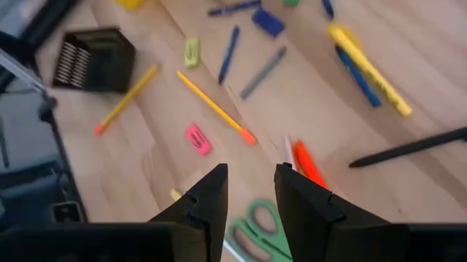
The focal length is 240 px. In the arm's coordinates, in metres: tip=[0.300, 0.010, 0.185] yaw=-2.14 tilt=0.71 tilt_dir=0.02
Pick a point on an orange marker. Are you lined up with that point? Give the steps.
Orange marker: at (309, 164)
Spot straight below the gripper: (312, 180)
Error right in the picture ≈ -0.001 m
Error up in the picture ≈ 0.018 m
Picture right, in the arm's axes = (cos(yaw), sin(yaw)) = (cos(-2.14), sin(-2.14)) = (-0.539, -0.842)
Picture up, in the arm's axes = (-sin(yaw), cos(yaw)) = (0.842, -0.539)
Move = error right × picture right + error up × picture up = -0.001 × (-0.539, -0.842) + 0.018 × (0.842, -0.539) = (0.016, -0.009) m
New position = tip + move = (0.300, 0.010) + (0.016, -0.009) = (0.316, 0.001) m
Distance to move = √(0.016² + (-0.009)²) = 0.018 m
Lined up (within 0.02 m)? 0.018 < 0.02, so yes
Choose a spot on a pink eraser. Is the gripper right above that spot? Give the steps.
Pink eraser: at (197, 140)
Spot straight below the gripper: (312, 180)
Error right in the picture ≈ -0.154 m
Error up in the picture ≈ 0.058 m
Picture right, in the arm's axes = (cos(yaw), sin(yaw)) = (cos(-2.14), sin(-2.14)) = (-0.539, -0.842)
Picture up, in the arm's axes = (-sin(yaw), cos(yaw)) = (0.842, -0.539)
Move = error right × picture right + error up × picture up = -0.154 × (-0.539, -0.842) + 0.058 × (0.842, -0.539) = (0.132, 0.098) m
New position = tip + move = (0.300, 0.010) + (0.132, 0.098) = (0.432, 0.108) m
Distance to move = √(0.132² + 0.098²) = 0.164 m
Lined up (within 0.02 m)? 0.164 ≥ 0.02, so no
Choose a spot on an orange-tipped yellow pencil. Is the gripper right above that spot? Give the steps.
Orange-tipped yellow pencil: at (216, 108)
Spot straight below the gripper: (312, 180)
Error right in the picture ≈ -0.122 m
Error up in the picture ≈ 0.102 m
Picture right, in the arm's axes = (cos(yaw), sin(yaw)) = (cos(-2.14), sin(-2.14)) = (-0.539, -0.842)
Picture up, in the arm's axes = (-sin(yaw), cos(yaw)) = (0.842, -0.539)
Move = error right × picture right + error up × picture up = -0.122 × (-0.539, -0.842) + 0.102 × (0.842, -0.539) = (0.152, 0.048) m
New position = tip + move = (0.300, 0.010) + (0.152, 0.048) = (0.452, 0.058) m
Distance to move = √(0.152² + 0.048²) = 0.159 m
Lined up (within 0.02 m)? 0.159 ≥ 0.02, so no
